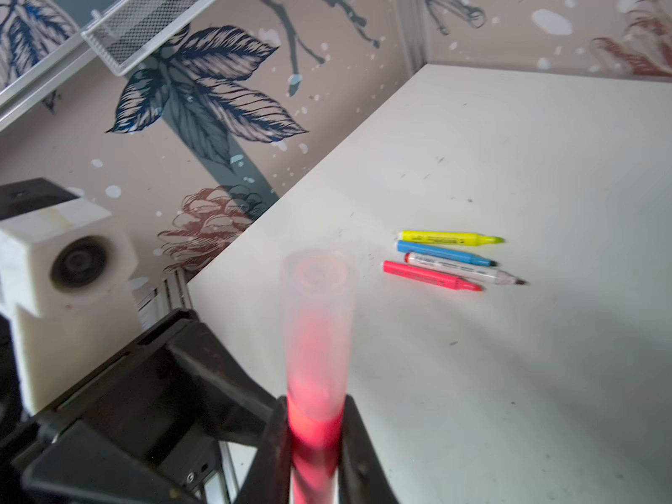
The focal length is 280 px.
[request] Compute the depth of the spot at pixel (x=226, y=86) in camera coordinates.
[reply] That's 51 cm.
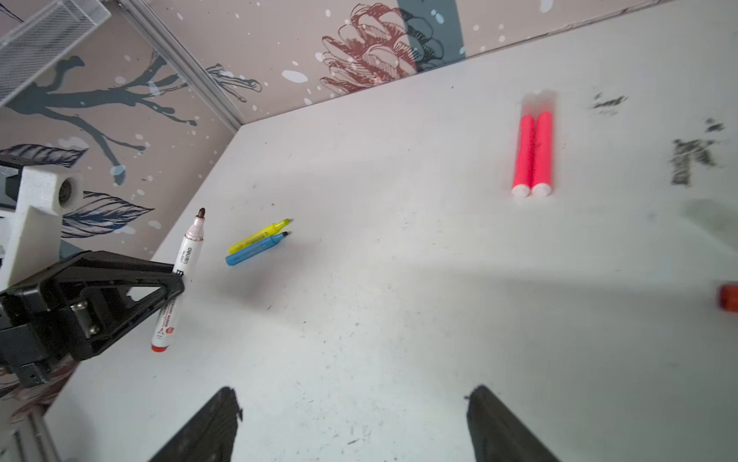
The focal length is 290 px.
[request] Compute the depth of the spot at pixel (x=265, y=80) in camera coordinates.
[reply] That's 69 cm.
